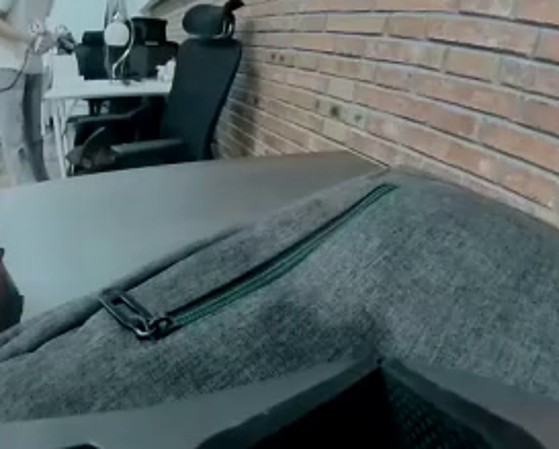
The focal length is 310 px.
The depth at the point at (236, 99) is 55in.
From where the picture was taken, the point at (449, 27) is about 18in away.
The camera sees the point at (355, 171) at a depth of 25in.
Ranking the point at (127, 58) and the point at (242, 70) by depth, the farther comes out as the point at (127, 58).
As far as I can tell, the point at (269, 50) is 42in from the camera.
The camera is separated from the point at (363, 29) by 26in.
Going straight from the point at (269, 50) to the point at (242, 70) covers 10in.
The Euclidean distance from the point at (363, 29) to the point at (449, 27) measures 10in.
